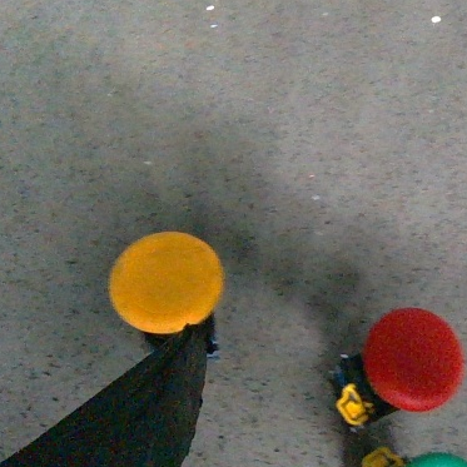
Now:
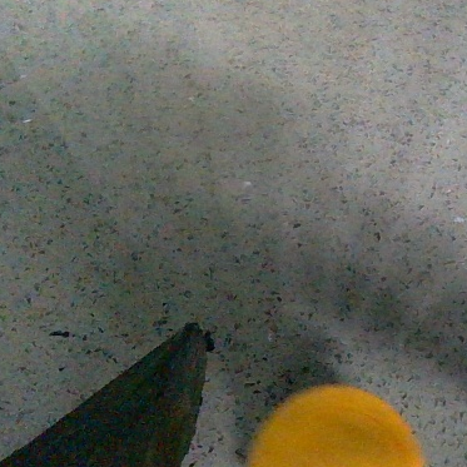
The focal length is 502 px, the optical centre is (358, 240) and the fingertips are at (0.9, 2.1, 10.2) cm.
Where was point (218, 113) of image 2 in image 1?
[131, 107]
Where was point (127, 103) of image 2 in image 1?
[54, 94]
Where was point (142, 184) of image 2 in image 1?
[63, 159]
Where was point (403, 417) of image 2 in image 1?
[256, 335]
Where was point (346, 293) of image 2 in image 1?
[221, 247]
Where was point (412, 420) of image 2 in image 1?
[263, 337]
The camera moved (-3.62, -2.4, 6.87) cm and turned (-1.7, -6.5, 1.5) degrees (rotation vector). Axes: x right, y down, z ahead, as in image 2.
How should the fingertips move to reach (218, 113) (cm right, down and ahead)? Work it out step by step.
Same point in image 1: (131, 107)
Lens distortion: small, but the point shifts too little to triangulate reliably
Estimated depth: about 23.5 cm
Right of the camera = (x - centre x) * depth / focal length = (218 - 358) * 23.5 / 502 = -6.6 cm
Down from the camera = (y - centre y) * depth / focal length = (113 - 240) * 23.5 / 502 = -5.9 cm
Offset = (right, down, depth) - fingertips = (-6.6, -5.9, 23.5) - (0.9, 2.1, 10.2) = (-7.5, -8.0, 13.3) cm
Between the fingers? no
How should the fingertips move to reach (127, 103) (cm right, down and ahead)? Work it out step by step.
Same point in image 1: (54, 94)
Lens distortion: small
Corrected for the turn = (54, 94) rotated by (1.7, 6.5, -1.5) degrees = (121, 94)
Parallax in y = 94 - 103 = -9 px, too small to triangulate
Estimated depth: about 23.2 cm
Right of the camera = (x - centre x) * depth / focal length = (127 - 358) * 23.2 / 502 = -10.7 cm
Down from the camera = (y - centre y) * depth / focal length = (103 - 240) * 23.2 / 502 = -6.3 cm
Offset = (right, down, depth) - fingertips = (-10.7, -6.3, 23.2) - (0.9, 2.1, 10.2) = (-11.6, -8.4, 13.0) cm
Between the fingers? no
